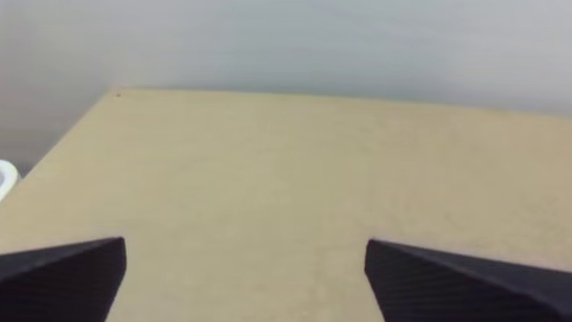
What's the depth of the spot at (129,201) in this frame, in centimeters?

That's 34.7 centimeters.

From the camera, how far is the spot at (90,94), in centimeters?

It's about 58.4 centimeters away.

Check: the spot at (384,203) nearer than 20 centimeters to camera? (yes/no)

No

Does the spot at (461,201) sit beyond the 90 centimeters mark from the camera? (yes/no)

No

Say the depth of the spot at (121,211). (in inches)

13.2 inches from the camera.

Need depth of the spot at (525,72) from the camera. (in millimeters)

The camera is 597 millimeters from the spot at (525,72).

